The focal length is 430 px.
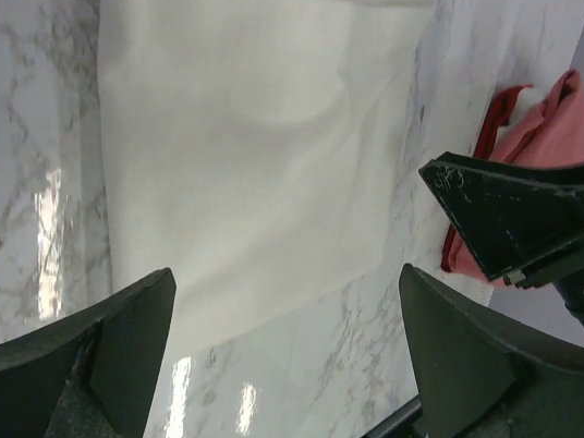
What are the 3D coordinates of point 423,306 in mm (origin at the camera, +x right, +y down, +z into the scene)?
(38, 25, 123)

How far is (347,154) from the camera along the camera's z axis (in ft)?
0.973

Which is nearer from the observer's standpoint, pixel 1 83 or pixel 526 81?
pixel 1 83

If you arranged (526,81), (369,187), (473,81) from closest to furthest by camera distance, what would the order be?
1. (369,187)
2. (473,81)
3. (526,81)

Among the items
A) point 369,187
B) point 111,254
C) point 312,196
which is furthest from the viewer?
point 369,187

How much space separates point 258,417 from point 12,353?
0.303 m

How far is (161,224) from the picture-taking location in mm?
214

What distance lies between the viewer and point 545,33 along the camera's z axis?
0.519m

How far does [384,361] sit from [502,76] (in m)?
0.346

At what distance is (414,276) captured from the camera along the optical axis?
0.434ft

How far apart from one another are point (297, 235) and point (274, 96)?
9.8 centimetres

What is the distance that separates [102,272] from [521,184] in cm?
23.3

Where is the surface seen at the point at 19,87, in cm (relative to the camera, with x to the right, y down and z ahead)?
(-10.3, -4.9, 15.8)

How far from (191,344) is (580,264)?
231 mm

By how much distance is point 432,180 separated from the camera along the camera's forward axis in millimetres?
268

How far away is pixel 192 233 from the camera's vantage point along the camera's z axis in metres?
0.225

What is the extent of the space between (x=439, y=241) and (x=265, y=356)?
0.265 m

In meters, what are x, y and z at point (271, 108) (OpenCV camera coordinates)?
(-0.011, -0.060, 0.233)

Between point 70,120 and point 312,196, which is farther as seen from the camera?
point 312,196

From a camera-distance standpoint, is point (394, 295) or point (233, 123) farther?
point (394, 295)

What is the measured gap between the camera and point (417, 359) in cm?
12.7

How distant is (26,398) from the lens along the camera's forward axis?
6.5 centimetres

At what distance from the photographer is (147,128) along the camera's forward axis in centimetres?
19.7
